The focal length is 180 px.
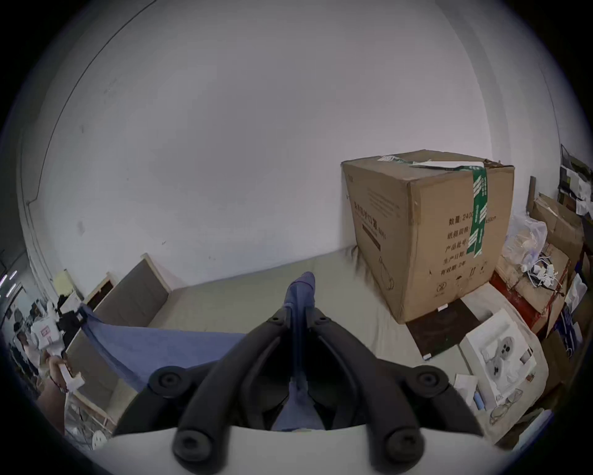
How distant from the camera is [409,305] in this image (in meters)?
0.47

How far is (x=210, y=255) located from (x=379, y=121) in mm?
1301

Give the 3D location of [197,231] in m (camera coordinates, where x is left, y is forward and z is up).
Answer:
(0.628, 1.002, 0.042)

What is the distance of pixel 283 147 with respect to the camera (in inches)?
32.06

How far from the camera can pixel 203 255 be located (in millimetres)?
1079

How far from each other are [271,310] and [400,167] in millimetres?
771

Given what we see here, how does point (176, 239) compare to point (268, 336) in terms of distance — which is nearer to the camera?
point (268, 336)

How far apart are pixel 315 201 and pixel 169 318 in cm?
119.0

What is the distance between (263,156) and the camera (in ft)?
2.73

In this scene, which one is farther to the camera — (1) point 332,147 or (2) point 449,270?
(1) point 332,147

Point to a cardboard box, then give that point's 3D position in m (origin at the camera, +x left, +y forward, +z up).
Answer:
(427, 231), at (-0.317, 0.349, 0.015)

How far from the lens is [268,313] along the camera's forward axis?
75.9 cm

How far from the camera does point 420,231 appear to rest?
1.149 ft

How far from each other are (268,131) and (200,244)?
2.624 feet

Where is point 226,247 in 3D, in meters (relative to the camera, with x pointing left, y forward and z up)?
(0.442, 1.053, -0.059)

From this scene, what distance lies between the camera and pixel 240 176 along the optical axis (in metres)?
0.87

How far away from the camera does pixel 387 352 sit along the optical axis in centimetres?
44.0

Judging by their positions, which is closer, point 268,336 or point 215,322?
point 268,336
